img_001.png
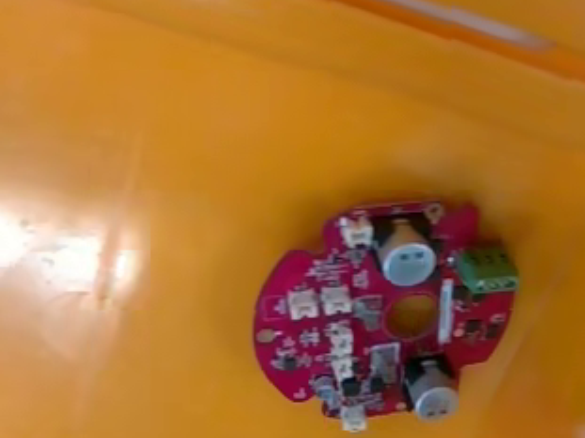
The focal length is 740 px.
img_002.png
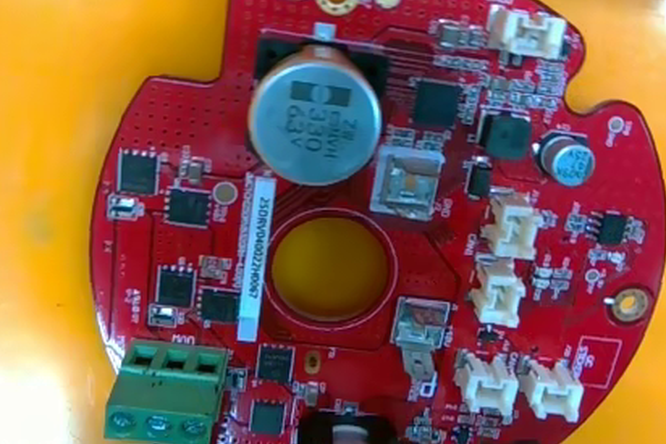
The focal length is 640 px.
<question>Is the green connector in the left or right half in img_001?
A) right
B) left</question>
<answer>A) right</answer>
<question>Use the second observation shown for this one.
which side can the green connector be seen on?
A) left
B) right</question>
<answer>A) left</answer>
